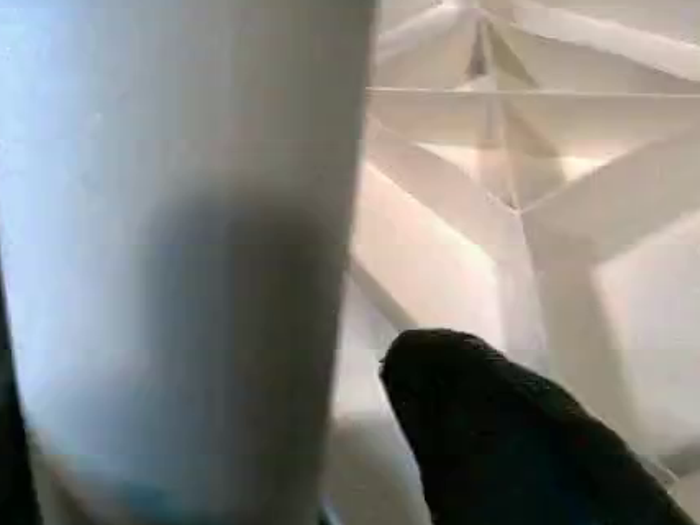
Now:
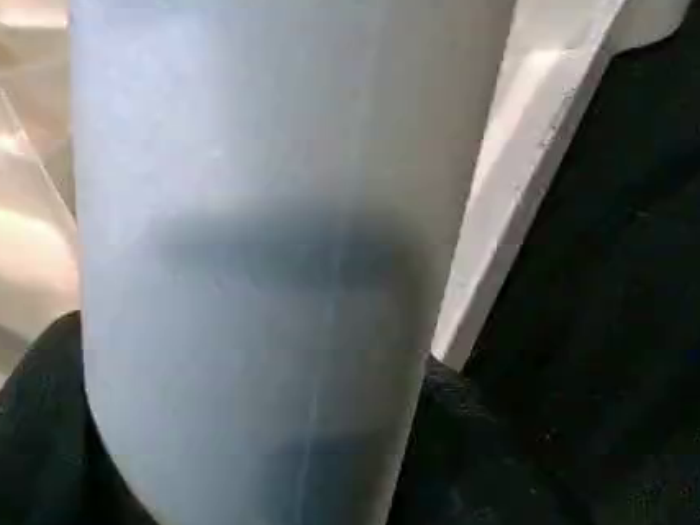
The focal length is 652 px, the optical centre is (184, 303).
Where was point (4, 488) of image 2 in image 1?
on the gripper
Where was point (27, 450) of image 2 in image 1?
on the gripper
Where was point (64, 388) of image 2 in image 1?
on the gripper
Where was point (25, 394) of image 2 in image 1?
on the gripper
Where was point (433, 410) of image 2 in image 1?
on the gripper
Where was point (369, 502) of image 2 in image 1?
on the gripper
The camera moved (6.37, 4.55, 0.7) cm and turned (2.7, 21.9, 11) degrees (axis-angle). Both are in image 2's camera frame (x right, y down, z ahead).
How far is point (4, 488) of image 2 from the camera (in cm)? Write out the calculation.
In image 1: it moves with the camera, so can't triangulate
Depth ≈ 6.5 cm
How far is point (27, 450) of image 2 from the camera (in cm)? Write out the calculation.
In image 1: it moves with the camera, so can't triangulate
Depth ≈ 6.9 cm
